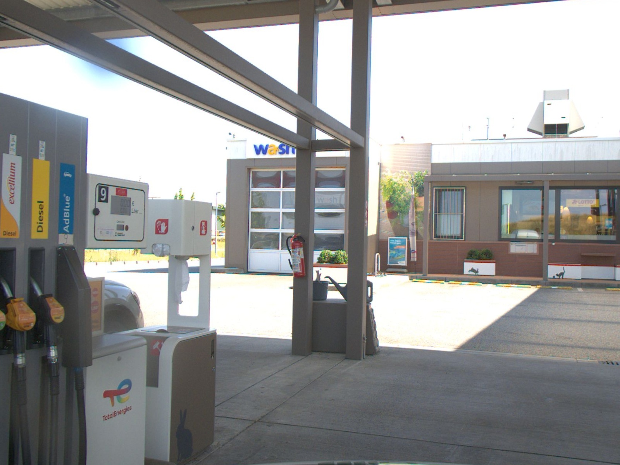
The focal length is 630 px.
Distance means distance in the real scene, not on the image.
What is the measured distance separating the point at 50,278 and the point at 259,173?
21.9 meters

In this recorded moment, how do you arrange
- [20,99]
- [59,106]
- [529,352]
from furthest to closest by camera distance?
[529,352] → [59,106] → [20,99]

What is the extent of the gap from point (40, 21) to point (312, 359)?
16.3 ft

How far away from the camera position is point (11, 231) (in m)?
2.60

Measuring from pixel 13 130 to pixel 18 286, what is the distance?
2.01 feet

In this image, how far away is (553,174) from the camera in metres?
18.7

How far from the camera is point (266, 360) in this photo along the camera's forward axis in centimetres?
726

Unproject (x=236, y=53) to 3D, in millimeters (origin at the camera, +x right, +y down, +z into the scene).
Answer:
(-484, -1124, 4127)

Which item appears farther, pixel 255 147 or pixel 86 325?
pixel 255 147

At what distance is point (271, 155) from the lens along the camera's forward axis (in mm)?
21692

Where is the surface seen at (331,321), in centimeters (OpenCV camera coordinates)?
(28, 108, 794)

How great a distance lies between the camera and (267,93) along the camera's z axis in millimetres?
4896

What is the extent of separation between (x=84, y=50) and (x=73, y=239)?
1489mm

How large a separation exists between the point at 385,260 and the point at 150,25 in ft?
62.6

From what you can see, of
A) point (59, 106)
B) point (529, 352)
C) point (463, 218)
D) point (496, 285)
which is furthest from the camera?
point (463, 218)

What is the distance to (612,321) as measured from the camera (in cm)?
1114

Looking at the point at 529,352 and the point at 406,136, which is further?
the point at 406,136

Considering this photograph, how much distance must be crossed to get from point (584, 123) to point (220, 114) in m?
20.0

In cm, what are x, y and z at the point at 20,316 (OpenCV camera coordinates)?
(-113, 31, 249)

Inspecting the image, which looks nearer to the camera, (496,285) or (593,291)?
(593,291)

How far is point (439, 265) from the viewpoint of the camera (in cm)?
2143

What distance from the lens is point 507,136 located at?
2071 centimetres

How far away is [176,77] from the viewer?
4.78m
